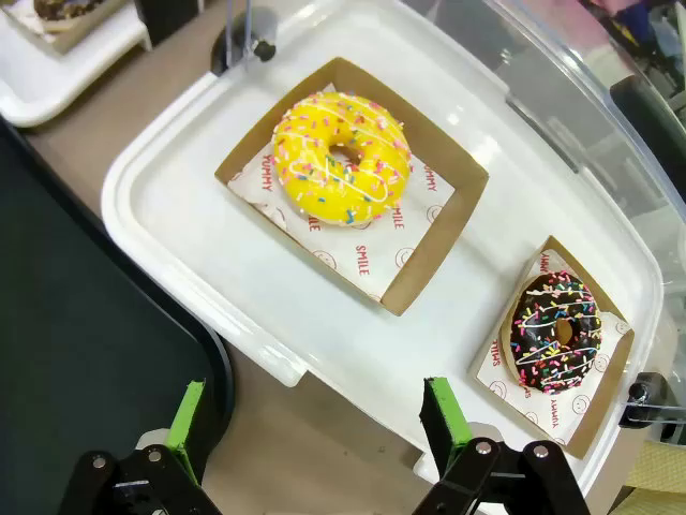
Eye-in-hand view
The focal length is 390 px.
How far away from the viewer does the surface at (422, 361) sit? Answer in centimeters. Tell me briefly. The surface at (422, 361) sits 26.1 centimeters from the camera.
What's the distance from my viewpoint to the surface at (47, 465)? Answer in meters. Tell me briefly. The estimated depth of the surface at (47, 465) from the camera is 0.192 meters.
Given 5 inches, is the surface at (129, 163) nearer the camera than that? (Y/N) N
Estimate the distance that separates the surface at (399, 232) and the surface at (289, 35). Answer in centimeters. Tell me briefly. The distance of the surface at (399, 232) from the surface at (289, 35) is about 17.4 centimeters.
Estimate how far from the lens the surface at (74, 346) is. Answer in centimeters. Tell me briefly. Looking through the camera, the surface at (74, 346) is about 21.3 centimeters away.
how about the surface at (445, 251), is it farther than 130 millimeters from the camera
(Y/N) Y
